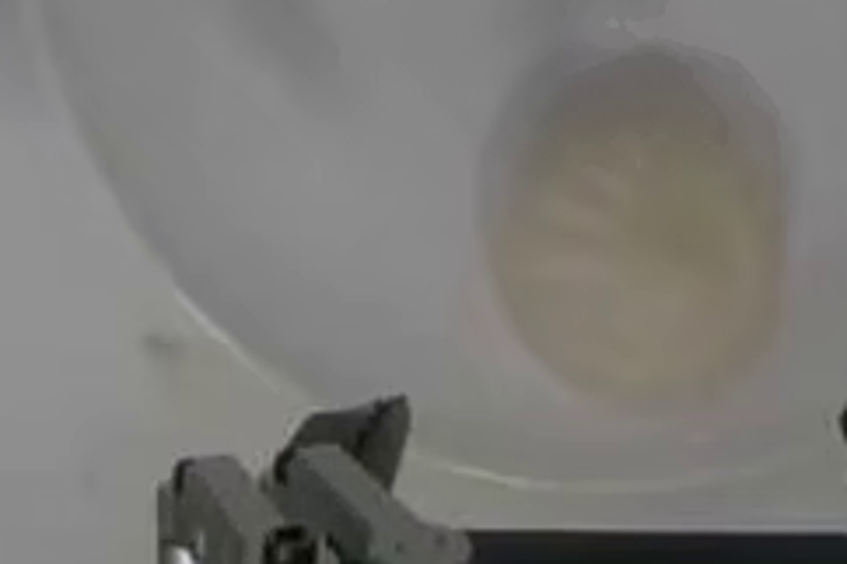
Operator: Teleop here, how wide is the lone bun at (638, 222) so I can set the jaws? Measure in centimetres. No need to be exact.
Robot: 9
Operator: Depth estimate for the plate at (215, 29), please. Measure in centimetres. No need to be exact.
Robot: 30
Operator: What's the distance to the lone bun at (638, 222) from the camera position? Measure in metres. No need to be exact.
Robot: 0.33
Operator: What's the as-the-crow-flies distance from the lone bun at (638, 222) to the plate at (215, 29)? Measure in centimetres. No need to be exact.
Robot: 13
